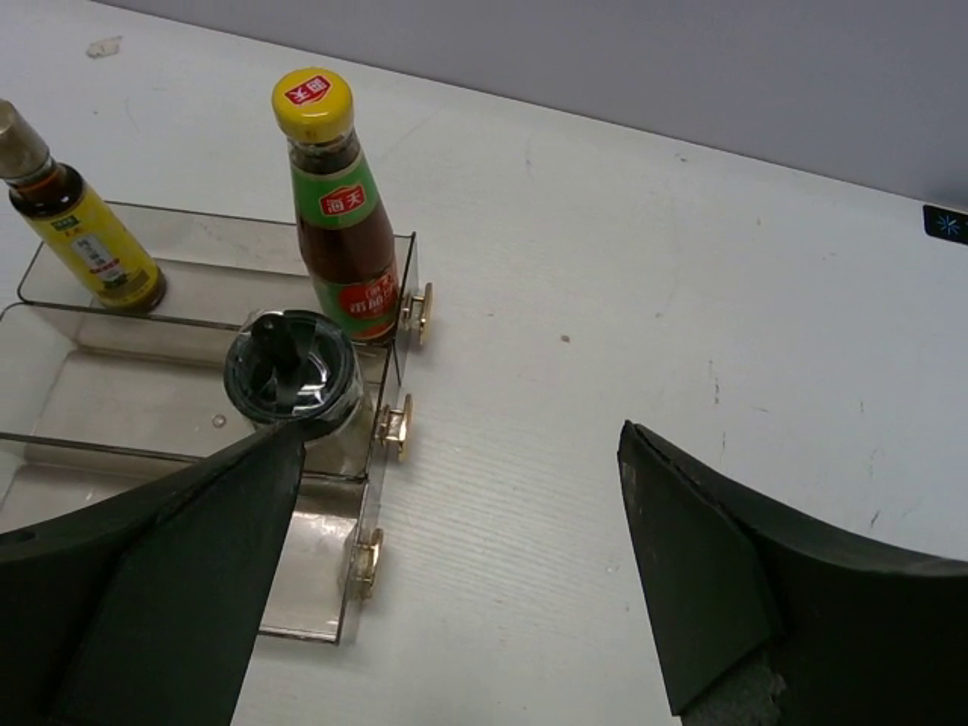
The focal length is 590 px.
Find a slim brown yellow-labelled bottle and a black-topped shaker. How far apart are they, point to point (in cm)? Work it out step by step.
Slim brown yellow-labelled bottle: pixel (73, 227), depth ≈ 32.6 cm
Black-topped shaker: pixel (288, 375), depth ≈ 27.3 cm
Gap in the image plane ≈ 16.0 cm
Depth gap = 32.6 - 27.3 = 5.3 cm
Distance = √(gap in the image plane² + depth gap²) = √(16.0² + 5.3²) = 16.9 cm
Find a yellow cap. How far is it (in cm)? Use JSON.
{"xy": [315, 108], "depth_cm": 24.1}
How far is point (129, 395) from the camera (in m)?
0.38
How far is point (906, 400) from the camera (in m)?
0.42
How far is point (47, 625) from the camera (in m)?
0.07
